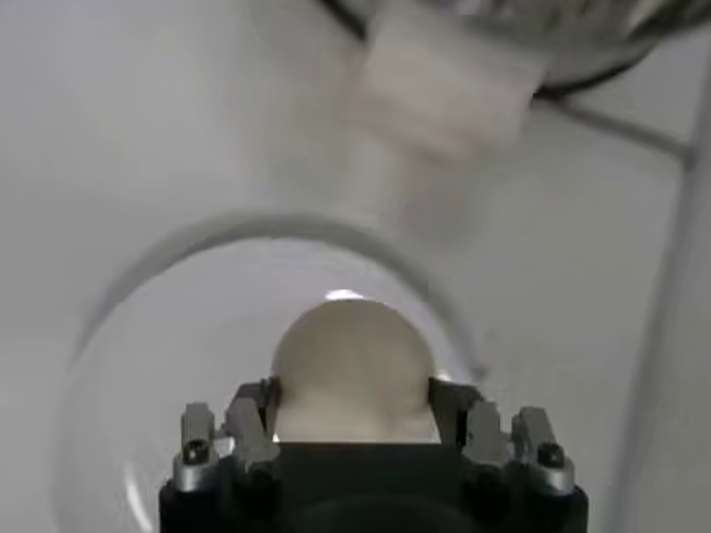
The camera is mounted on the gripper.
Give the depth of the plate at (111, 371) relative to the camera. I need it in cm. ~36.4 cm.
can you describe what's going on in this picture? a black and grey gripper is over a pale surface, with a rounded off-white object between its jaws and a round white plate beneath. part of a shiny metal item shows at the top, next to a blurry pale patch and some dark cable-like lines. the whole image is a bit blurry.
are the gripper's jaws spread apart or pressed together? spread apart
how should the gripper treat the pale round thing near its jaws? close on it gently from both sides, since squeezing hard could squash it if it's soft.
